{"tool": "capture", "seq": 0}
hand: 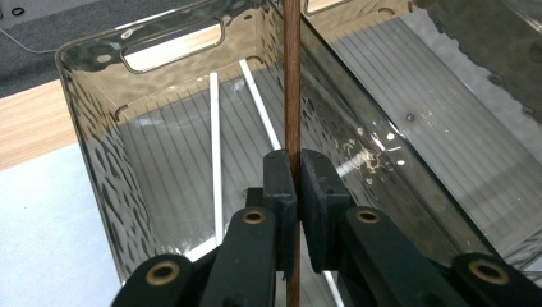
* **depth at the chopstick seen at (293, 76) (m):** 0.089
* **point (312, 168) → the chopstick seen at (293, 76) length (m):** 0.030
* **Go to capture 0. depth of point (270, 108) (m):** 0.255
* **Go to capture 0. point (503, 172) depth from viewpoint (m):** 0.237
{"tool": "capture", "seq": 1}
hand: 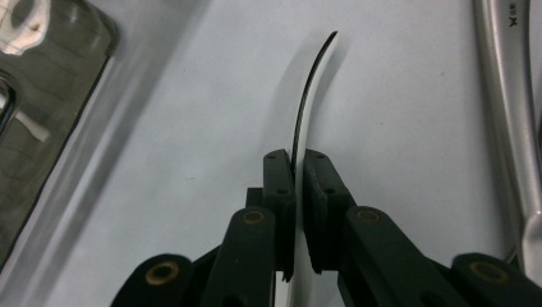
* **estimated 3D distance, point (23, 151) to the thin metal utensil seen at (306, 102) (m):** 0.108
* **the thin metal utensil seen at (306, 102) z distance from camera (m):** 0.112
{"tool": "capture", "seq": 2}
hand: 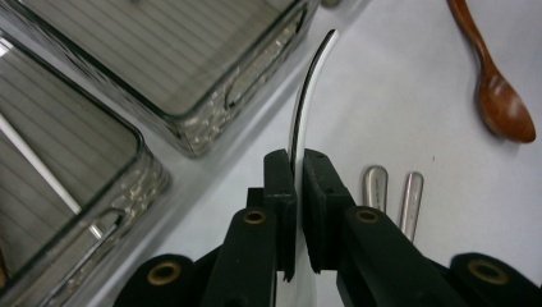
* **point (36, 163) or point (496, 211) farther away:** point (496, 211)
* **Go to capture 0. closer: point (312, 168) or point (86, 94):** point (312, 168)
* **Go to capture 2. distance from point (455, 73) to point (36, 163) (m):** 0.342
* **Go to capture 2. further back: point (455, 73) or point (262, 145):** point (455, 73)
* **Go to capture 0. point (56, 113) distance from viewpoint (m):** 0.262
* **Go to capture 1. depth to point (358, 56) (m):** 0.110
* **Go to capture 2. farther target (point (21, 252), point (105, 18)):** point (105, 18)
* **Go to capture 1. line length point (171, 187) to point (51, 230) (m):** 0.060
